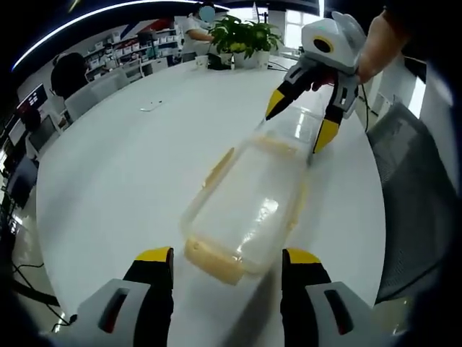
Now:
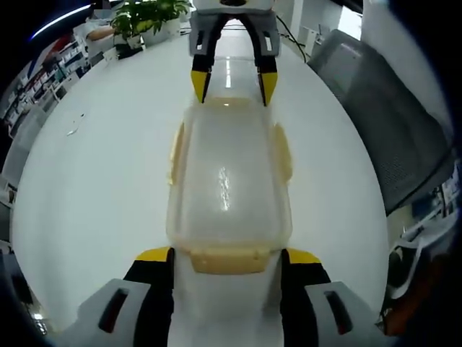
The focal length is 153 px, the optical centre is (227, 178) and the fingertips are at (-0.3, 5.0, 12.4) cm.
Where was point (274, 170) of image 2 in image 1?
[286, 214]
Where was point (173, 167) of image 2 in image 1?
[211, 175]
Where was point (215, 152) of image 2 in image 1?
[248, 180]
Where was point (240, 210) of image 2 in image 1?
[243, 229]
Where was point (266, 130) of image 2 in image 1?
[297, 182]
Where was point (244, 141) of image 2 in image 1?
[276, 182]
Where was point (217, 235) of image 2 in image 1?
[216, 236]
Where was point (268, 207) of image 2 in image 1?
[265, 240]
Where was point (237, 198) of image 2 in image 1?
[246, 221]
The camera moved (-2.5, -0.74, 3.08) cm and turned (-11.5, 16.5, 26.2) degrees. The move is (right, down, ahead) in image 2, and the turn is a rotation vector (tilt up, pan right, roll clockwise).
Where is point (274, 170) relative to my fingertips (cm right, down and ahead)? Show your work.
In image 1: (286, 214)
Lens distortion: too large to triangulate
Depth ≈ 15.3 cm
Right of the camera = (x - centre x) · depth / focal length = (274 - 227) · 15.3 / 153 = 4.7 cm
Down from the camera = (y - centre y) · depth / focal length = (170 - 178) · 15.3 / 153 = -0.8 cm
From the fingertips = (right, down, depth) - fingertips = (4.7, -0.8, 15.3) - (-0.3, 5.0, 12.4) = (5.0, -5.8, 2.9) cm
Between the fingers? no
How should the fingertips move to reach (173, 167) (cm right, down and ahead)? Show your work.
In image 1: (211, 175)
Lens distortion: too large to triangulate
Depth ≈ 15.2 cm
Right of the camera ≈ -5.6 cm
Down from the camera ≈ -1.2 cm
From the fingertips = (right, down, depth) - fingertips = (-5.6, -1.2, 15.2) - (-0.3, 5.0, 12.4) = (-5.3, -6.2, 2.8) cm
Between the fingers? no
